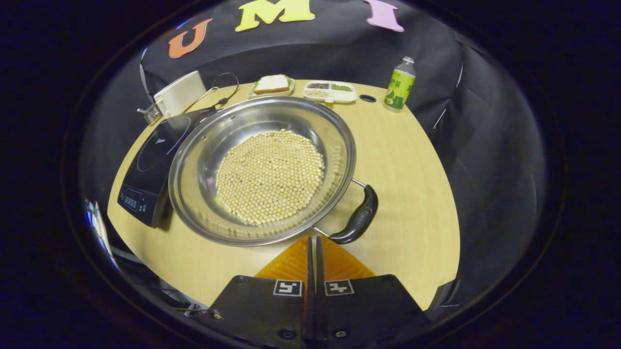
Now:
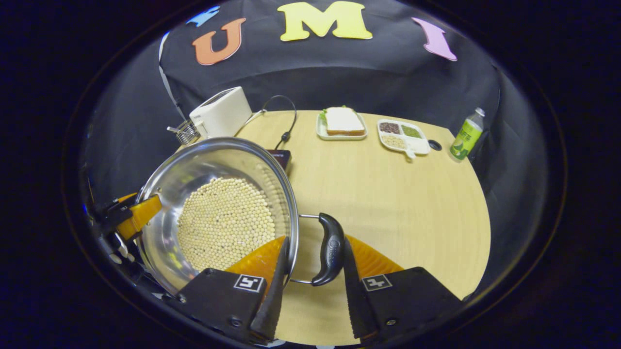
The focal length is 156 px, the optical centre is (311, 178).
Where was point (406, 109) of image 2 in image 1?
[350, 76]
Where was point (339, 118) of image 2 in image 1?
[270, 81]
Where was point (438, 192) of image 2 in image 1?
[359, 131]
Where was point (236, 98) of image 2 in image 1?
[192, 79]
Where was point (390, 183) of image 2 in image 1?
hidden
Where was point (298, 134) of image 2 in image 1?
[234, 99]
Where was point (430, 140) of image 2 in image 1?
[363, 95]
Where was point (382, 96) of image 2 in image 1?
[323, 66]
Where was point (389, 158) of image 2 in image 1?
hidden
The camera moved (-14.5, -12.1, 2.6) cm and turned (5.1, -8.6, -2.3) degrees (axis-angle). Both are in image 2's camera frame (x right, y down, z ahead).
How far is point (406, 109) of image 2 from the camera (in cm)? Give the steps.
In image 1: (350, 76)
Lens distortion: too large to triangulate
Estimated depth ≈ 54.1 cm
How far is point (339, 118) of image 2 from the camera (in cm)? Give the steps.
In image 1: (270, 81)
Lens distortion: too large to triangulate
Estimated depth ≈ 43.4 cm
